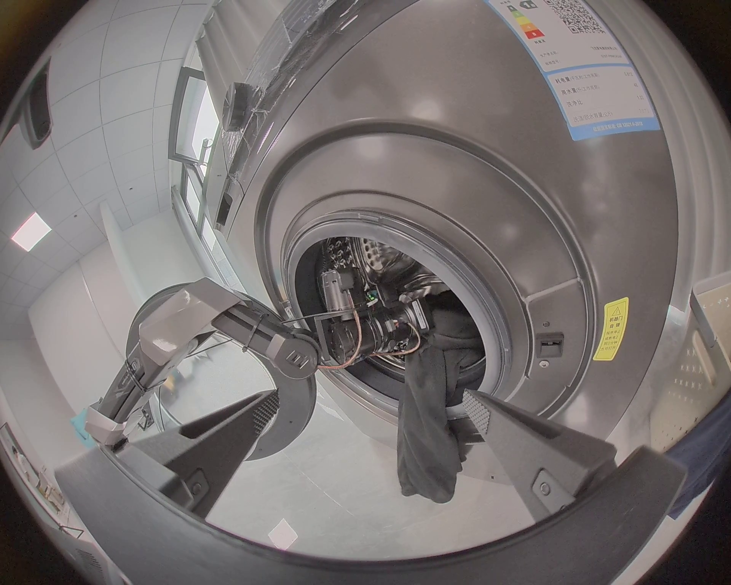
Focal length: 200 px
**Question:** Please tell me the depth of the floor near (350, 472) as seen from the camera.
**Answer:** ~47.5 centimetres.

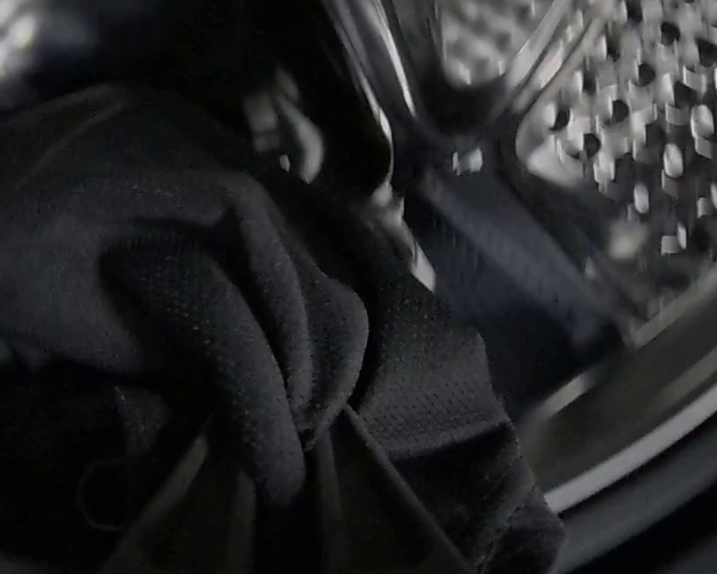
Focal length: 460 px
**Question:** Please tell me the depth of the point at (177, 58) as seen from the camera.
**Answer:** ~19.6 centimetres.

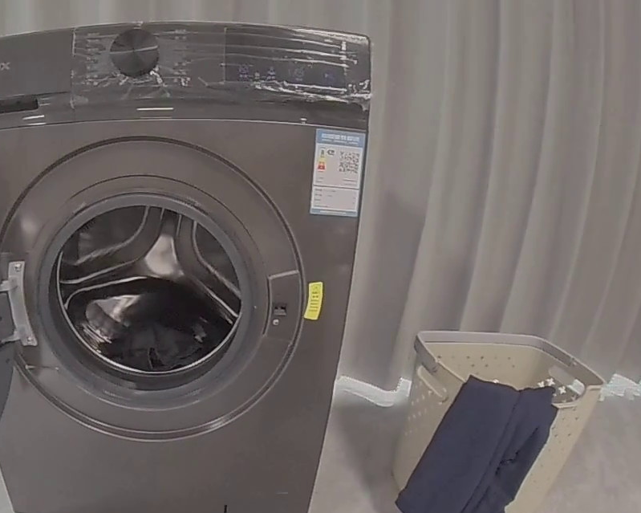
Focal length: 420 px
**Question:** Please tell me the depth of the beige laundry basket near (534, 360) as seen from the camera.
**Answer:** ~98.7 centimetres.

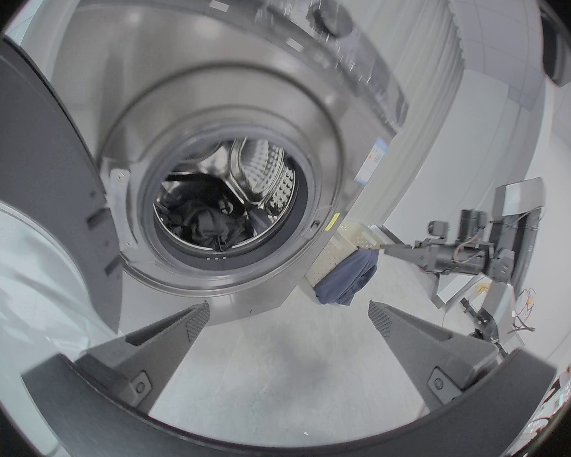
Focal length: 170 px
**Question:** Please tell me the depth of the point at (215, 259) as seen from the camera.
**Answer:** ~37.5 centimetres.

